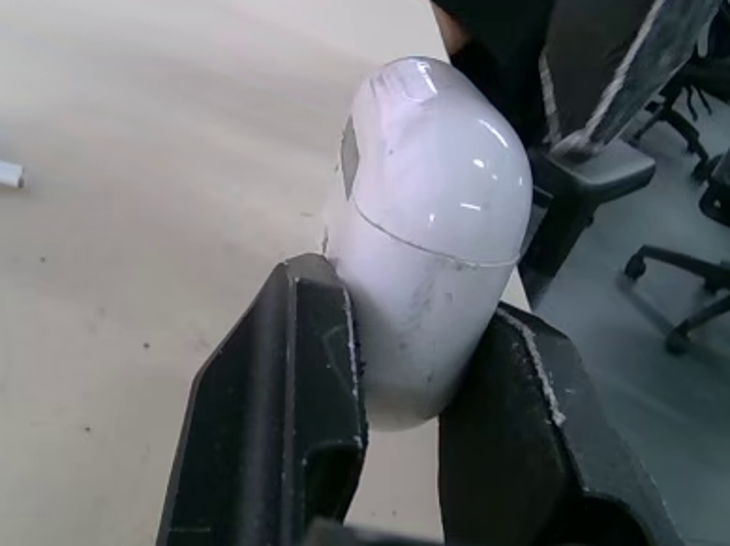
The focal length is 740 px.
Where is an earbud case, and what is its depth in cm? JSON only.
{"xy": [423, 297], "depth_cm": 7.5}
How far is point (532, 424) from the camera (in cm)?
6.7
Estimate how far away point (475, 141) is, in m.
0.08
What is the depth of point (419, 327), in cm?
7.6
